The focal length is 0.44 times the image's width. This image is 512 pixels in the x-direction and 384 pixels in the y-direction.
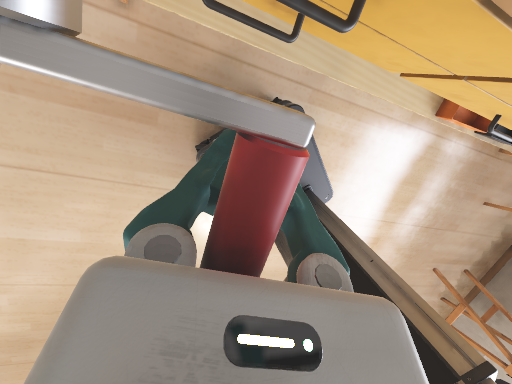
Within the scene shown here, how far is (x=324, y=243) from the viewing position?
8.6cm

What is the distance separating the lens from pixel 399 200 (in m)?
1.48

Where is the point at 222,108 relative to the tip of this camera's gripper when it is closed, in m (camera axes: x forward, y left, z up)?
(-0.071, 0.004, -0.004)

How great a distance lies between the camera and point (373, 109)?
1135 mm

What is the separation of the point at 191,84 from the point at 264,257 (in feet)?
0.16

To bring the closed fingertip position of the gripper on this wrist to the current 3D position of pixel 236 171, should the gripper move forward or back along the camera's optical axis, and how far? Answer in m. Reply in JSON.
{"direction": "back", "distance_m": 0.063}

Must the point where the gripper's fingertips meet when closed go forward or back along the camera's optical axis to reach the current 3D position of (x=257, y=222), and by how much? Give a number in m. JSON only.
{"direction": "back", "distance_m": 0.060}

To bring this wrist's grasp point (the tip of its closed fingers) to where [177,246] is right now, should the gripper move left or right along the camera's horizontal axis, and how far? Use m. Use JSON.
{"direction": "left", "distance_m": 0.019}

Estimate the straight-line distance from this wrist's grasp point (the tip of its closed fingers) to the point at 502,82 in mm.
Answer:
349

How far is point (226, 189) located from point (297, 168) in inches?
0.75

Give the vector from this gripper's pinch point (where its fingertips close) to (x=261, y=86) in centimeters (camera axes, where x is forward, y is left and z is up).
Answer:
(82.8, -2.5, 40.0)

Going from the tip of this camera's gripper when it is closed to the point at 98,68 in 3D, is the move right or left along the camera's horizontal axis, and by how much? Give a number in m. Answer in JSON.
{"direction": "left", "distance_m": 0.026}

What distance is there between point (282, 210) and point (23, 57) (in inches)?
2.35

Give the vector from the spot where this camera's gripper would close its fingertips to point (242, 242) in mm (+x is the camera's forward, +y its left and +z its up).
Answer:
(-58, 1, -35)

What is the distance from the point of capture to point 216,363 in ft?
0.13

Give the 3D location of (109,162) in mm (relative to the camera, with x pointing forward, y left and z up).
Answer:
(926, 571, 115)

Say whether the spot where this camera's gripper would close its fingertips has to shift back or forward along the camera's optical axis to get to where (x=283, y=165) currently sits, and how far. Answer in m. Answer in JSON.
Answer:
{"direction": "back", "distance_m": 0.066}

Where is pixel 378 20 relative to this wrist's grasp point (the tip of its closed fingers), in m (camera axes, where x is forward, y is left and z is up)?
(0.108, -0.121, 0.143)

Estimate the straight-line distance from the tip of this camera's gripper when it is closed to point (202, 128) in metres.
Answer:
0.90

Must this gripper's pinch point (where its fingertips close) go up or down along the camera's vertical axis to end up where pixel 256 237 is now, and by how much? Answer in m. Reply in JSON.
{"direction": "down", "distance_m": 0.034}
